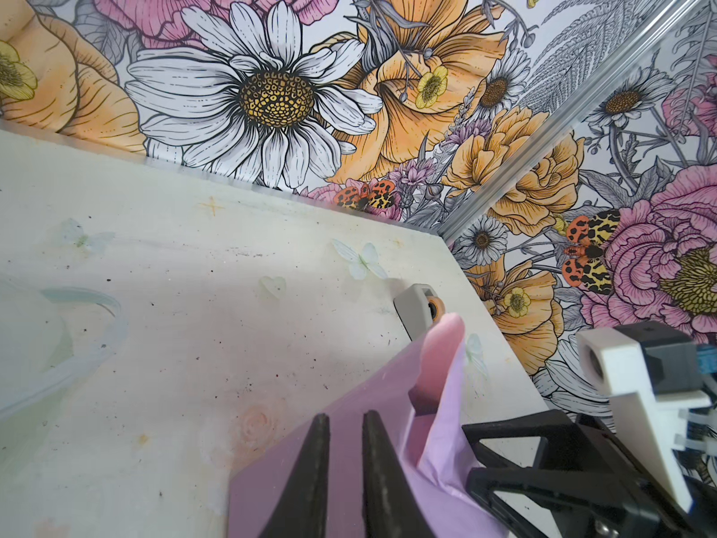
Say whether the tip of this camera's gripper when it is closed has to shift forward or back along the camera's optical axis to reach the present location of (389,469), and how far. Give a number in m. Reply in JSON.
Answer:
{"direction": "back", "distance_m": 0.024}

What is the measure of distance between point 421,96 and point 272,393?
477mm

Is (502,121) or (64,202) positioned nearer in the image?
(64,202)

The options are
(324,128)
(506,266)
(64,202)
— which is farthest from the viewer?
(506,266)

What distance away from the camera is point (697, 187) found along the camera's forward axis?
1.724ft

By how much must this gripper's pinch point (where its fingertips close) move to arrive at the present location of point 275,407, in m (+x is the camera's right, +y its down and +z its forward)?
(-0.078, 0.079, 0.204)

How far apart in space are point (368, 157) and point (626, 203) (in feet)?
1.644

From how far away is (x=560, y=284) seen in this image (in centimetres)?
66.8

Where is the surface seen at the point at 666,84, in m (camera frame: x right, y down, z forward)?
(0.556, -0.312, 0.557)

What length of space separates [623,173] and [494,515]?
26.11 inches

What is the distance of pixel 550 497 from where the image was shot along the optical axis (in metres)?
0.180

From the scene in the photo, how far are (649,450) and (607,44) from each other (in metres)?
0.697

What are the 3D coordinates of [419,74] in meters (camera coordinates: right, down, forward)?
(0.096, -0.288, 0.472)

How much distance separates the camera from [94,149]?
1.182ft

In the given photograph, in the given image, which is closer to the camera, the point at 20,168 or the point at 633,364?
the point at 633,364

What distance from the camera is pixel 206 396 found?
0.882ft

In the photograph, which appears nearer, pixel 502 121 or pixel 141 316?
pixel 141 316

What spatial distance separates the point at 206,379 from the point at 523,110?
0.710m

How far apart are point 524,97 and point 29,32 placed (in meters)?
0.733

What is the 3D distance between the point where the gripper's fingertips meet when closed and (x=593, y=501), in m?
0.165

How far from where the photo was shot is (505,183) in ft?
2.467

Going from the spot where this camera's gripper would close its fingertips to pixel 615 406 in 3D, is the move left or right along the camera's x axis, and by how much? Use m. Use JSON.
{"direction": "right", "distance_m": 0.167}

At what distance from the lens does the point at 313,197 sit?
1.942 ft

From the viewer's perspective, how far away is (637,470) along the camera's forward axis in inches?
7.47

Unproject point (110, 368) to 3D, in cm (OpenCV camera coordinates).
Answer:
(-20.1, 7.5, 24.0)

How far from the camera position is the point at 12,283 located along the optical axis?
23.3 cm

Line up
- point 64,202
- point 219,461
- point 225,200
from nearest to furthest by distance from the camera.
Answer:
point 219,461, point 64,202, point 225,200
